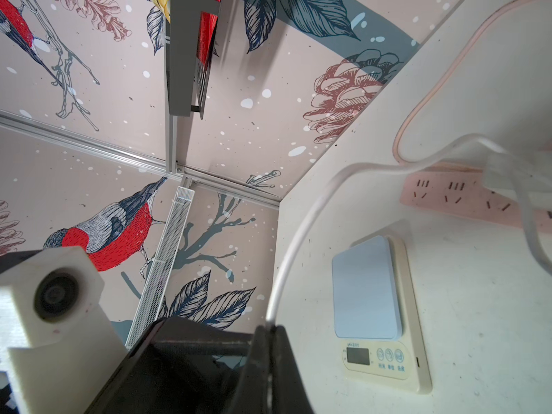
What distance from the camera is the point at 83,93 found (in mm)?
595

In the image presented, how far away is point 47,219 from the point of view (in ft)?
2.079

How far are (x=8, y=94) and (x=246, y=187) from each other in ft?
2.347

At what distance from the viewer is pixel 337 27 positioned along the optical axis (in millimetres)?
443

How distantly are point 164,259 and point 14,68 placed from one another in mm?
571

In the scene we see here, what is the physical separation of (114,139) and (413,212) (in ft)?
2.760

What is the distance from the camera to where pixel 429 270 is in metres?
0.299

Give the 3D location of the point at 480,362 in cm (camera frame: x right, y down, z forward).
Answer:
(19.4, 13.8, 22.9)

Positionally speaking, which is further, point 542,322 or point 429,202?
point 429,202

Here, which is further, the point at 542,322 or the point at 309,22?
the point at 309,22

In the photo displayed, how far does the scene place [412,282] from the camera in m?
0.318

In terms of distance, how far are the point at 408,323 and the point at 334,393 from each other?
204mm

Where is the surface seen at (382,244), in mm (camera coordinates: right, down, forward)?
(150, 49, 335)

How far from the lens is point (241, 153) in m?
0.760

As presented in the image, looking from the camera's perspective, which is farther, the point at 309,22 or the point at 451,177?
the point at 309,22

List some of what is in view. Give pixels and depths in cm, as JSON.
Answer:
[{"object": "electronic scale", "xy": [402, 307], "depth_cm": 29.9}]

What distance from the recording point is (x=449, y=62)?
1.117 feet

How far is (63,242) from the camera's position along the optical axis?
632 mm
